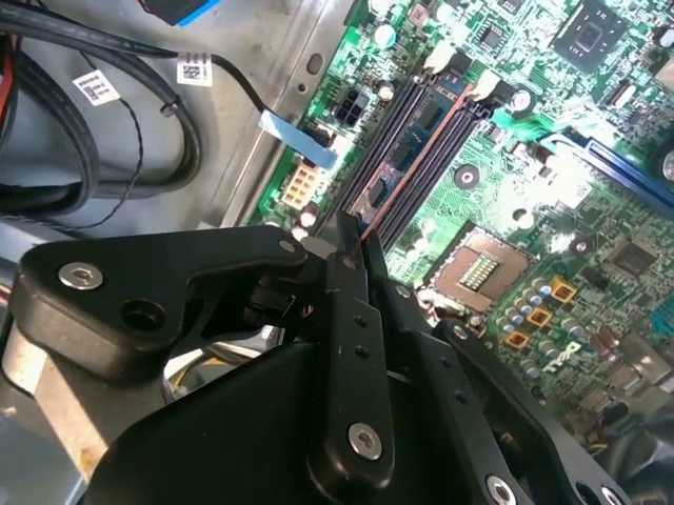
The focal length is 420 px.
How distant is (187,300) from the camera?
0.276 feet

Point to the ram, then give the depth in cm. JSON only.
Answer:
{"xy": [415, 163], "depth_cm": 18.8}

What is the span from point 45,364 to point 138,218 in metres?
0.169

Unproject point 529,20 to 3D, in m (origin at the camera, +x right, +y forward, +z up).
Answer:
(0.078, 0.166, 0.093)

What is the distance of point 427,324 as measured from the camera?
0.112 meters

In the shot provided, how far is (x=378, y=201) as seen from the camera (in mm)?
196

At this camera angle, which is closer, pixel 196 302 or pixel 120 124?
pixel 196 302

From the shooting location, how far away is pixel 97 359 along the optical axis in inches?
2.53

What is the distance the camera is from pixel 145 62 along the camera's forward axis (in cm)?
18.0

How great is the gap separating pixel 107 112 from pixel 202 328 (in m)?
0.149

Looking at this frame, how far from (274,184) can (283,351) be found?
12.5 centimetres

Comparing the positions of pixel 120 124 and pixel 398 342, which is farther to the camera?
pixel 120 124

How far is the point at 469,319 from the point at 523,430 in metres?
0.147

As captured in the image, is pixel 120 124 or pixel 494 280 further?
pixel 494 280

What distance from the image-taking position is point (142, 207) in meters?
0.217

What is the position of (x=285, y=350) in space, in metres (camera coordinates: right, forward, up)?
(-0.010, 0.085, -0.020)

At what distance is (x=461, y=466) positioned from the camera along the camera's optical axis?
2.57 inches

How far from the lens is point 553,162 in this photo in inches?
7.21
